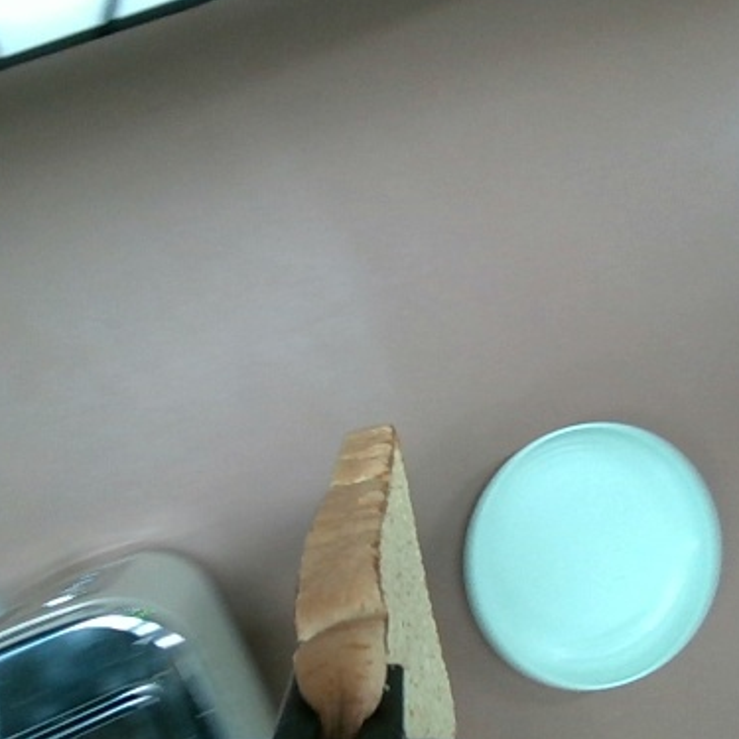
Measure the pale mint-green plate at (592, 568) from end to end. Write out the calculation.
Real size ~ 20.0 cm
Opposite edges: (593, 424), (593, 688)
Size in the image = 688 - 424 = 264 px
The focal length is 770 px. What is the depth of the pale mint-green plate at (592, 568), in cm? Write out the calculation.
Distance = focal length * real size / size in the image = 770 * 20.0 / 264 = 58.3 cm
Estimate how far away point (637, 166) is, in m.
0.605
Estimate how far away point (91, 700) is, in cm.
35.1
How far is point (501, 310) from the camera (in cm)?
58.3
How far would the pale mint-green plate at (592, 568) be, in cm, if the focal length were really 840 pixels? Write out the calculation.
Distance = focal length * real size / size in the image = 840 * 20.0 / 264 = 63.6 cm
